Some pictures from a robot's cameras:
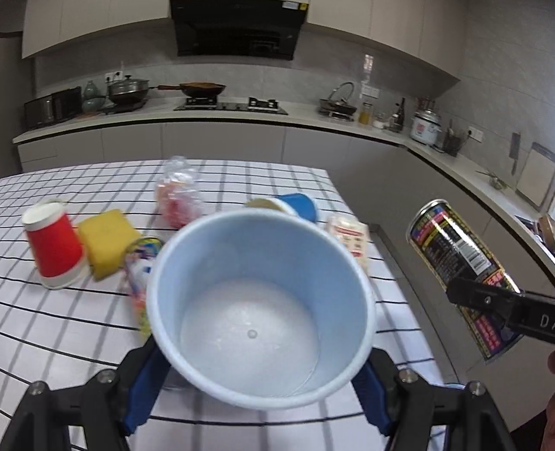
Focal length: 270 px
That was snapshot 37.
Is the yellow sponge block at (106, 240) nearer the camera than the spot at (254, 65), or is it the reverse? The yellow sponge block at (106, 240)
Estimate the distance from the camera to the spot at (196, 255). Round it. 0.1 m
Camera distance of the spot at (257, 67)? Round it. 1.8 m
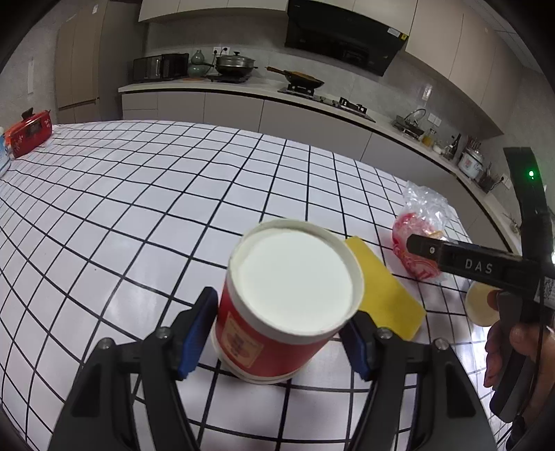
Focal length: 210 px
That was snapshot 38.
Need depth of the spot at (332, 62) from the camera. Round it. 1.3 m
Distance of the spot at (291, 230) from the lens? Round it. 0.1 m
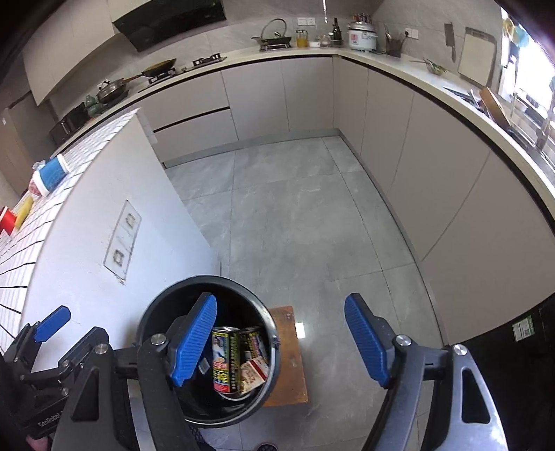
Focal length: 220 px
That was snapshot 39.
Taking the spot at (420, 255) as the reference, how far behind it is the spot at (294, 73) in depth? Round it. 0.4 m
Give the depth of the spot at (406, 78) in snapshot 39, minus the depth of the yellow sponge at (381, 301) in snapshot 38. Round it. 0.5 m
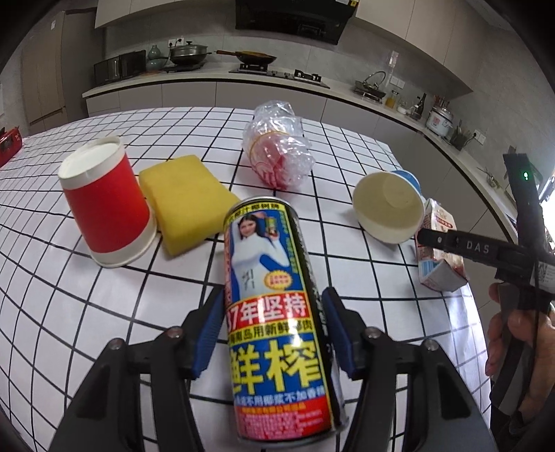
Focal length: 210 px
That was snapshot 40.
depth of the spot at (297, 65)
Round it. 1.4 m
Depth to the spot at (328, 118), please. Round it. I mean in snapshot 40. 1.3 m
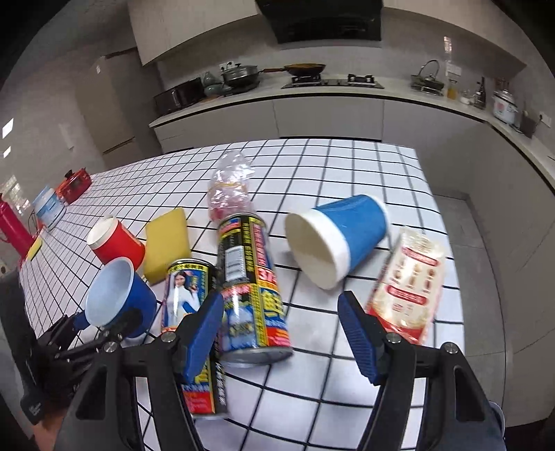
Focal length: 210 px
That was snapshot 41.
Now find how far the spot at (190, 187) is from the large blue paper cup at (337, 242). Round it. 0.3 m
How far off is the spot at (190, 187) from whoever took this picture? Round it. 0.4 m
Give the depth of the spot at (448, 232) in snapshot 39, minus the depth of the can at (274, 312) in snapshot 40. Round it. 0.6 m
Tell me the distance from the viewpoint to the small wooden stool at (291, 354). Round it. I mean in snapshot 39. 0.4 m
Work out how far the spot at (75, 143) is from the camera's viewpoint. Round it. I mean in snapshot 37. 1.3 m
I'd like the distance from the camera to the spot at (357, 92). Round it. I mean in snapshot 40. 1.4 m
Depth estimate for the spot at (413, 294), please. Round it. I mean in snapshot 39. 0.9 m
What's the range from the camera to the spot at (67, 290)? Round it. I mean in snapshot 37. 0.2 m
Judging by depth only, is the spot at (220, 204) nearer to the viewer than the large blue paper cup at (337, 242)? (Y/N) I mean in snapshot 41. N
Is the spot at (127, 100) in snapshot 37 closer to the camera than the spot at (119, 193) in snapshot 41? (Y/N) N
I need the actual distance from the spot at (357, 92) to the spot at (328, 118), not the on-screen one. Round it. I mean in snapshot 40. 0.5 m
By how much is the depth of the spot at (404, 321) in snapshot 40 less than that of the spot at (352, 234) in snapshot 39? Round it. 1.0 m
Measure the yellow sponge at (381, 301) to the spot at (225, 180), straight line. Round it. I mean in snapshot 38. 0.2 m
